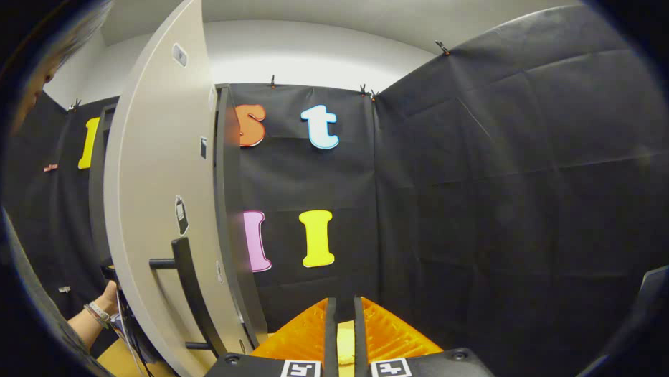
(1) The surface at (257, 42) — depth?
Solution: 107.8 cm
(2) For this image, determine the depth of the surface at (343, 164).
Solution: 109.9 cm
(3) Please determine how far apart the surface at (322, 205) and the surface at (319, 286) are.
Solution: 42.5 cm
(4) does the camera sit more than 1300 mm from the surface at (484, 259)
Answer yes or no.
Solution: No
